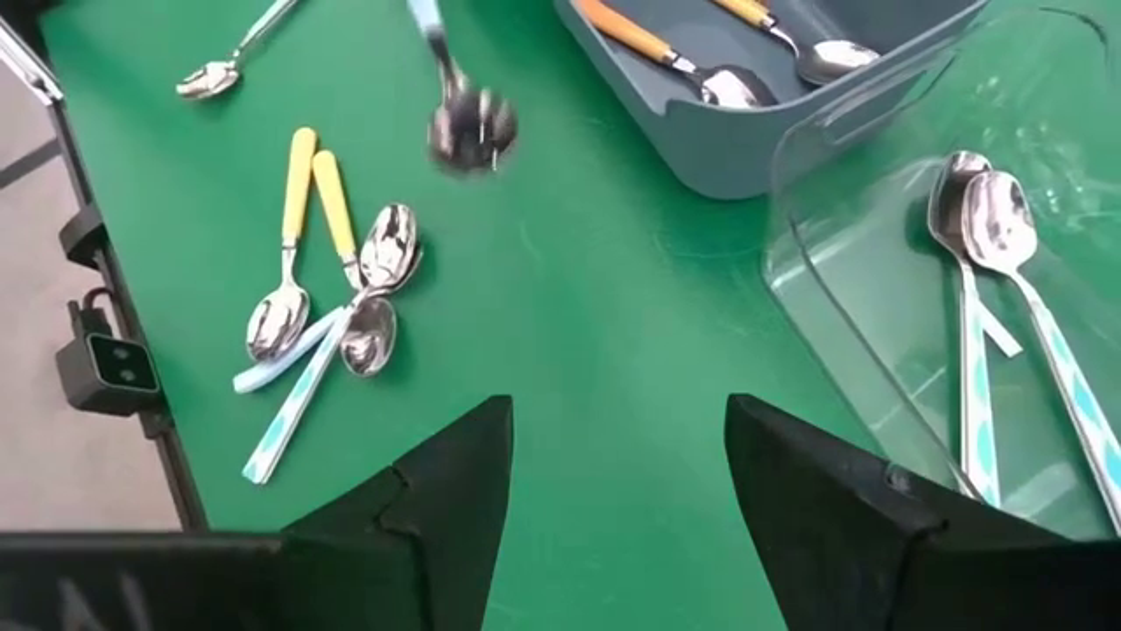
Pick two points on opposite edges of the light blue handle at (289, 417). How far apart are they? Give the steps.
True size ≈ 12.3 cm
Edge pixels: (251, 481), (353, 311)
Apparent size = √((353 - 251)² + (481 - 311)²) = 198 px
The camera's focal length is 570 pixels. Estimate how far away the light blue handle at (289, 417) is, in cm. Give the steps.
Depth = focal length · true size / apparent size = 570 · 12.3 / 198 = 35.4 cm
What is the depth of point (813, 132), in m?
0.276
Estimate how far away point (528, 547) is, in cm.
32.7
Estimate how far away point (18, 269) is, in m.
1.516
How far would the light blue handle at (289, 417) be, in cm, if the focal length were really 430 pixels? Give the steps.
Depth = focal length · true size / apparent size = 430 · 12.3 / 198 = 26.7 cm
